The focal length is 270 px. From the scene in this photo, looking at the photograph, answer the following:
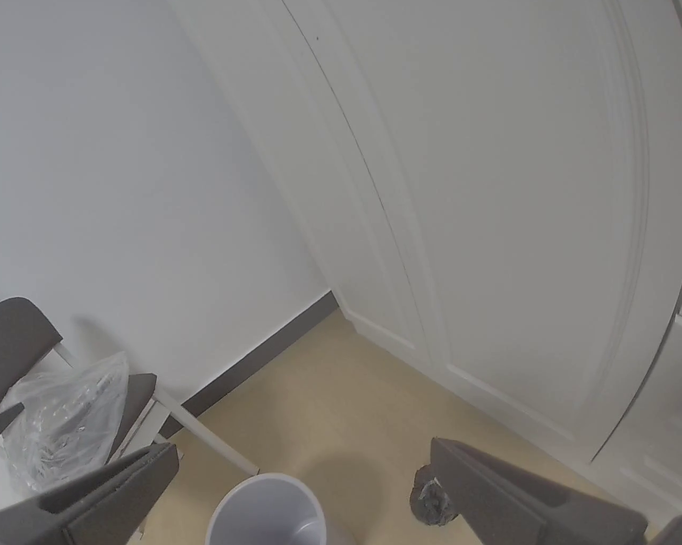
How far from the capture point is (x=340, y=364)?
90.7 cm

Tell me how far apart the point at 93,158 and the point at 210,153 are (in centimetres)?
37.4

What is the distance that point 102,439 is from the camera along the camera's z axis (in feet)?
1.02

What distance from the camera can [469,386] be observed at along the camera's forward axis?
0.55 meters

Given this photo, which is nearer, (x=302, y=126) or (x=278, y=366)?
(x=302, y=126)

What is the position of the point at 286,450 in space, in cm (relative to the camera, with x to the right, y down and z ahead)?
(-14.5, 50.8, 67.2)

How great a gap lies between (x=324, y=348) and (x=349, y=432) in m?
0.38

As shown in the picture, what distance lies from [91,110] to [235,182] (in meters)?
0.53

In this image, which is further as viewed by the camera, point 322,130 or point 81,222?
point 81,222

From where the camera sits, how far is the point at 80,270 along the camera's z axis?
24.44 inches

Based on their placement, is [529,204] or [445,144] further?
[445,144]

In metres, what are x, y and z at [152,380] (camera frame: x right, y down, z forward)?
(-0.379, 0.212, 0.444)

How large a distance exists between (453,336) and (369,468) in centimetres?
37.7

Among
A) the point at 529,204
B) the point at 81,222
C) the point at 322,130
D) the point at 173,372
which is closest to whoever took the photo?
the point at 529,204

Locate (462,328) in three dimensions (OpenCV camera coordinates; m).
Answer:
(0.219, 0.095, 0.471)

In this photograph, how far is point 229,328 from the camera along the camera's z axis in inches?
36.92

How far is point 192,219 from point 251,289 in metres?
0.33

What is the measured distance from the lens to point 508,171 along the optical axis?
0.26 meters

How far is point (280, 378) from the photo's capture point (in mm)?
946

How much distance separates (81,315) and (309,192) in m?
0.82

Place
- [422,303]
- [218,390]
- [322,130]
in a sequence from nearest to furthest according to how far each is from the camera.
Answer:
[322,130] < [422,303] < [218,390]

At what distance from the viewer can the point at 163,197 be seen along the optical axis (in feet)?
2.44

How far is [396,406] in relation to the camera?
69.0 cm
